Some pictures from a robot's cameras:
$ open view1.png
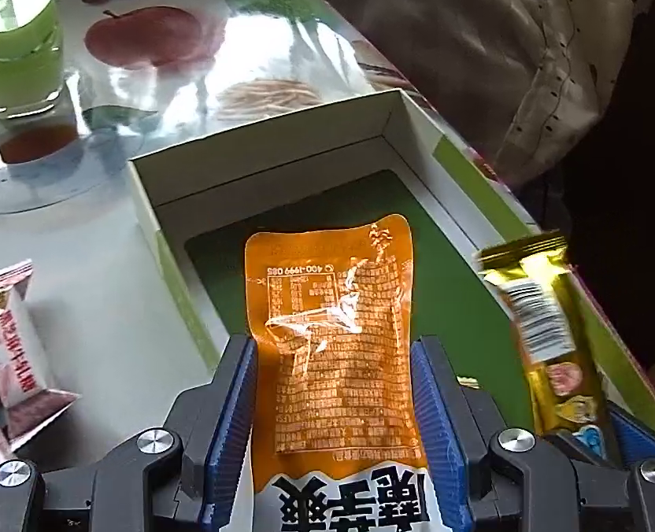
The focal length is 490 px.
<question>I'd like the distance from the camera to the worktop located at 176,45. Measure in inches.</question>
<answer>11.3 inches</answer>
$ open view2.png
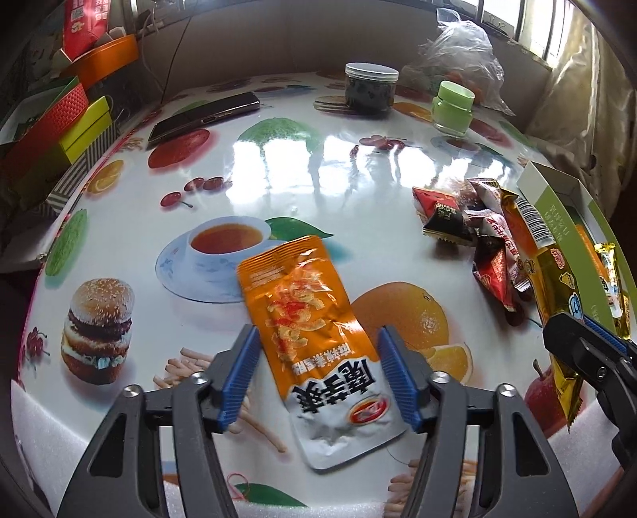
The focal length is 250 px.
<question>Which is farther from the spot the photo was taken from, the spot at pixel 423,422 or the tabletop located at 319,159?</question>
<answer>The tabletop located at 319,159</answer>
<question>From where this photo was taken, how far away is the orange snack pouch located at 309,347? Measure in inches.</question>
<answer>4.5 inches</answer>
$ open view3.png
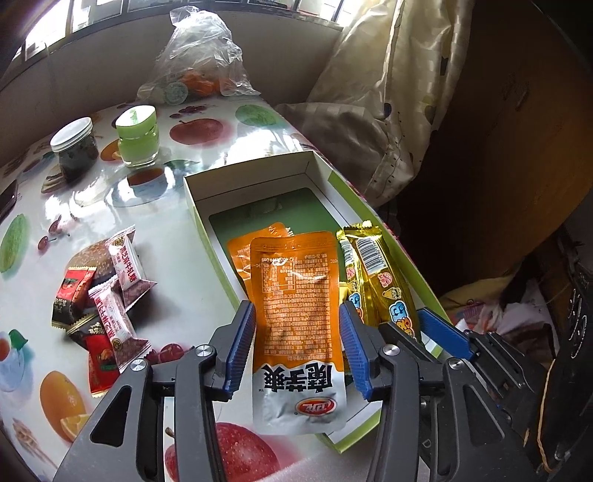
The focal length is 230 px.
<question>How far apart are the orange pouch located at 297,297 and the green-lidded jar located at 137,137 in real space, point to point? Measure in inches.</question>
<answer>9.6 inches</answer>
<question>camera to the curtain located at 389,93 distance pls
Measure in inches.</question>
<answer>16.2 inches</answer>
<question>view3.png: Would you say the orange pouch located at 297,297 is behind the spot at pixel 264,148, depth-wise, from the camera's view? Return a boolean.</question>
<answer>False</answer>
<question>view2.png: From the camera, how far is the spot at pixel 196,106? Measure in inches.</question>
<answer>12.1 inches</answer>
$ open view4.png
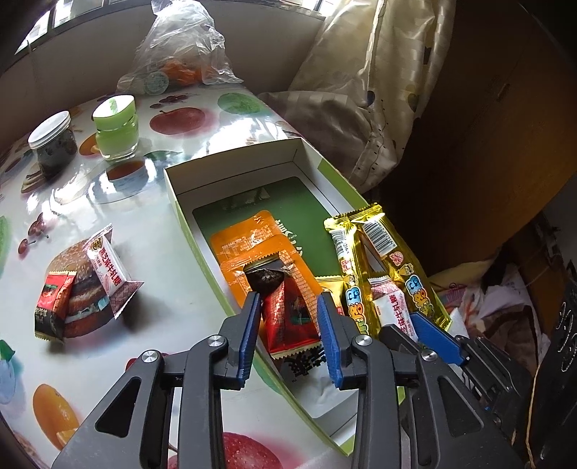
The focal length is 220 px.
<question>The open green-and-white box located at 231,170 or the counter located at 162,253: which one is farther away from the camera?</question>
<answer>The open green-and-white box</answer>
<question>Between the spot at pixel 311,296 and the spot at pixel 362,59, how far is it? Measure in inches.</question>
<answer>25.5 inches</answer>
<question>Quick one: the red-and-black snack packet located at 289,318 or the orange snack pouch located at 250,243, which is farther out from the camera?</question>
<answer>The orange snack pouch</answer>
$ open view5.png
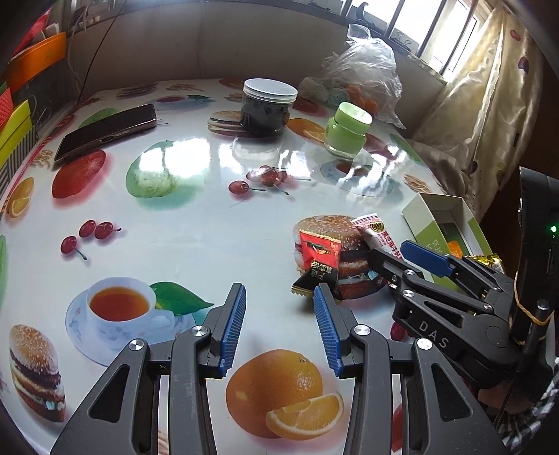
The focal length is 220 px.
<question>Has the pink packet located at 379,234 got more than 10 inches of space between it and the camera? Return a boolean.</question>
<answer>False</answer>
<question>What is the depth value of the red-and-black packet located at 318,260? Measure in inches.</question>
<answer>5.9 inches</answer>
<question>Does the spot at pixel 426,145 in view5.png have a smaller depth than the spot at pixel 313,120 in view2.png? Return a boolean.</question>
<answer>False</answer>
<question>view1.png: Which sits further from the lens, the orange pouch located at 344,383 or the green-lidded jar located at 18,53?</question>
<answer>The green-lidded jar</answer>
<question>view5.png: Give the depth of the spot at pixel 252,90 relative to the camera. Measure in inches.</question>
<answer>8.4 inches</answer>
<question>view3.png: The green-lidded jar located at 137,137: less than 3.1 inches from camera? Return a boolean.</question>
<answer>False</answer>
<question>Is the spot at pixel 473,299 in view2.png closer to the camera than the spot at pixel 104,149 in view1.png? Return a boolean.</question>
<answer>True</answer>
